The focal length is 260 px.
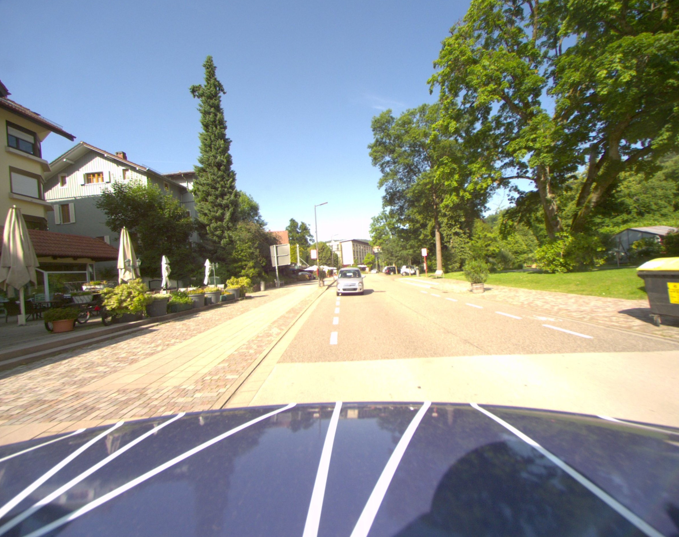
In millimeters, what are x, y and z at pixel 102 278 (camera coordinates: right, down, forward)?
(-19520, 849, 21598)

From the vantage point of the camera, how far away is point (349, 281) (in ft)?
51.8

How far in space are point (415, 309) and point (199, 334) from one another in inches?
296

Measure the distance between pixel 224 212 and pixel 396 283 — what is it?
17468mm

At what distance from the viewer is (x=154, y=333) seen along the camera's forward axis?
8.08m

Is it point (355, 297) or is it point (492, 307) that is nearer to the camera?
point (492, 307)

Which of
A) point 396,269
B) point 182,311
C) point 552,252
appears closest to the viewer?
point 182,311

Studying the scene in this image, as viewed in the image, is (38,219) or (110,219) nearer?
(38,219)

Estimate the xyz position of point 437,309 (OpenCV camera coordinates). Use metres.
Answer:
(3.70, 1.56, 9.88)

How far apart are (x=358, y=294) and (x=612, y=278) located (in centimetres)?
1192

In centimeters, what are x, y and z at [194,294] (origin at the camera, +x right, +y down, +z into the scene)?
(-635, 116, 1150)

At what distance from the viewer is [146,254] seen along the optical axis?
20.9m

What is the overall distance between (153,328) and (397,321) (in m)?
7.96

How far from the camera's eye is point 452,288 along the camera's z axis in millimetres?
16786

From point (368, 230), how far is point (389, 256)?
3145 cm

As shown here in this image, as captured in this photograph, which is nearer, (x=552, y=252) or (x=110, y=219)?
(x=552, y=252)

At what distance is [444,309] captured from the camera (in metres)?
9.80

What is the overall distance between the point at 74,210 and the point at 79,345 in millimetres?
25349

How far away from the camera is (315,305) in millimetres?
12588

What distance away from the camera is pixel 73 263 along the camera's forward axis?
53.0 feet

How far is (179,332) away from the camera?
26.4 feet

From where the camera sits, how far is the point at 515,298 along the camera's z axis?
36.9ft

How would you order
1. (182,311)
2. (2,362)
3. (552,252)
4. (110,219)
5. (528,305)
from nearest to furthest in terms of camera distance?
1. (2,362)
2. (528,305)
3. (182,311)
4. (552,252)
5. (110,219)
